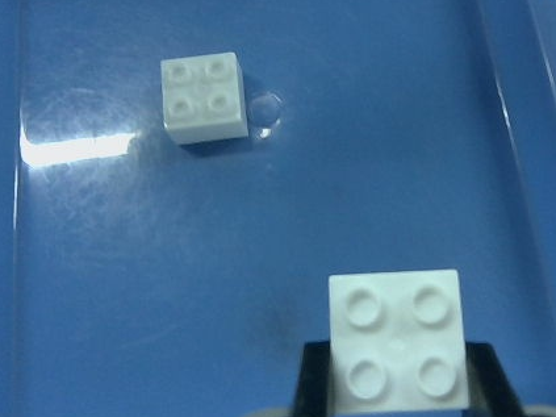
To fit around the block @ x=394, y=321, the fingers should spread 31 mm.
